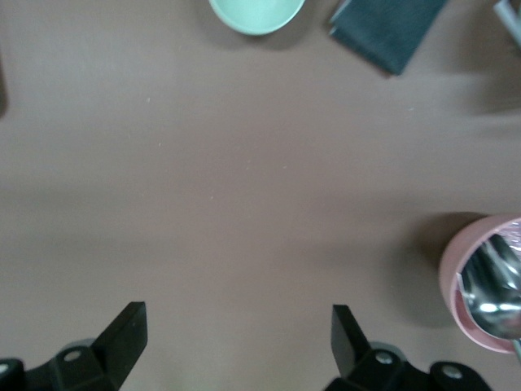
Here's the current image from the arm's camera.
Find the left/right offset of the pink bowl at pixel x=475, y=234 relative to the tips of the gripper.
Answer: right 293 millimeters
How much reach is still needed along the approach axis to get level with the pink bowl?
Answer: 244 millimeters
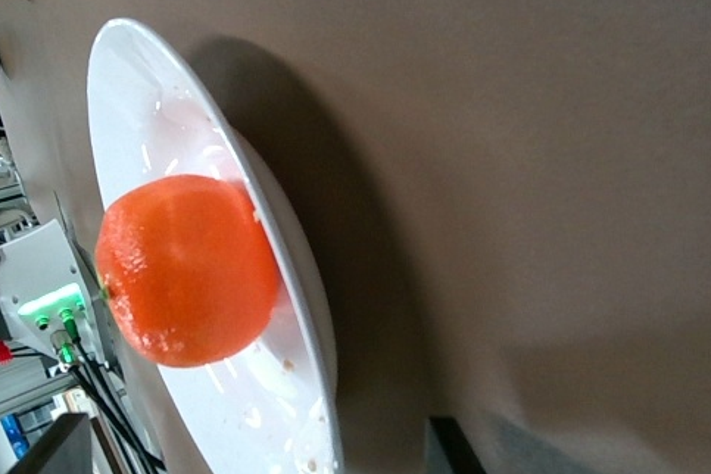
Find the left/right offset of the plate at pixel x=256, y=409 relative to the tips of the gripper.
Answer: left 8 millimeters
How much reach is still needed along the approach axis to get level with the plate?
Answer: 85 millimeters
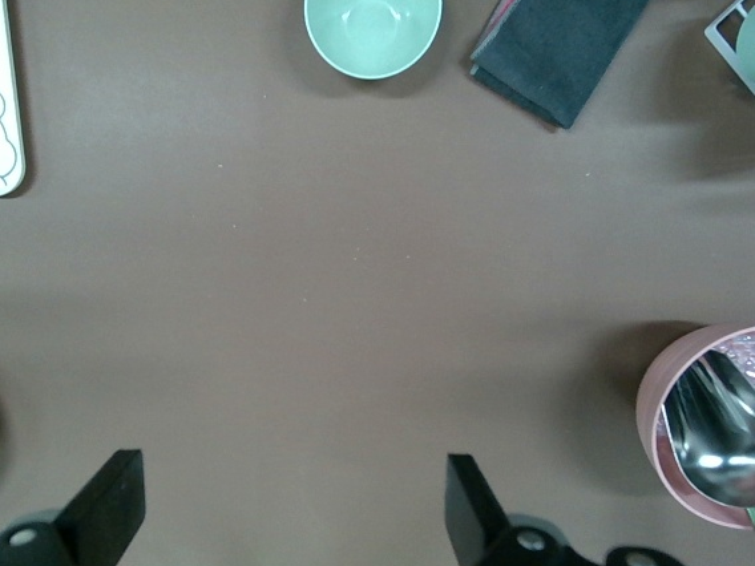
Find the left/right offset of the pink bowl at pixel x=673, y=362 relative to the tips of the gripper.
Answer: right 326 millimeters
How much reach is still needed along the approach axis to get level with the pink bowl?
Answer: 297 millimeters
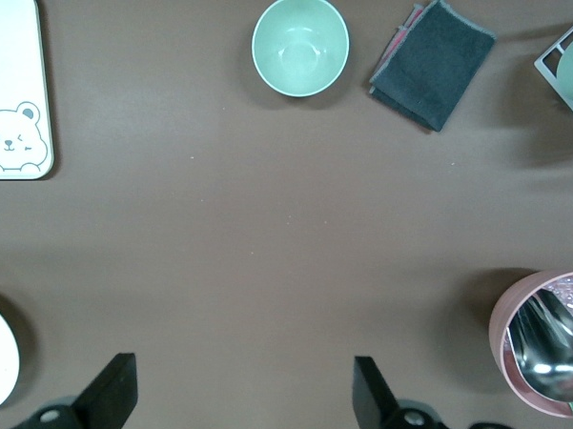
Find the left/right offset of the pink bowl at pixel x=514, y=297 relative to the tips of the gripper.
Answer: right 326 millimeters
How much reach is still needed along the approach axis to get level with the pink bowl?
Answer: 300 millimeters
